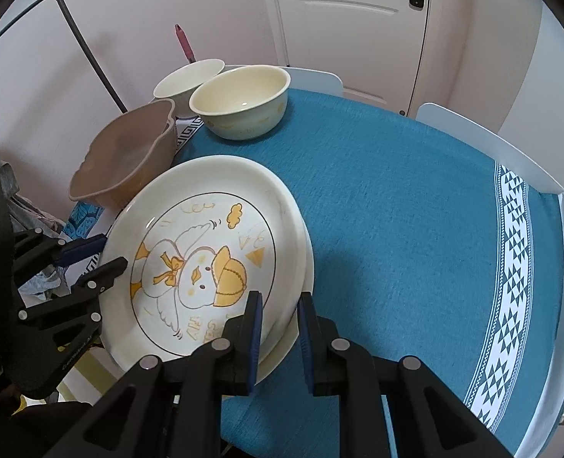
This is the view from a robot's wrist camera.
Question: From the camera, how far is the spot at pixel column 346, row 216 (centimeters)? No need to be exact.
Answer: Approximately 18 cm.

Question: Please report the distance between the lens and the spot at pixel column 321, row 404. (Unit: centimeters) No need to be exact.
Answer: The camera is 12 cm from the spot at pixel column 321, row 404.

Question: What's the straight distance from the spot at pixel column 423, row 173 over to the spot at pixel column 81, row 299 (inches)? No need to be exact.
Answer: About 11 in apart.

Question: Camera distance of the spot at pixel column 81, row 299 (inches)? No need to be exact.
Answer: 4 in or so.

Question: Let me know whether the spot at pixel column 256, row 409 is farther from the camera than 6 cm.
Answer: yes

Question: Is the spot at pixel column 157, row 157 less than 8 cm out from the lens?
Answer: no

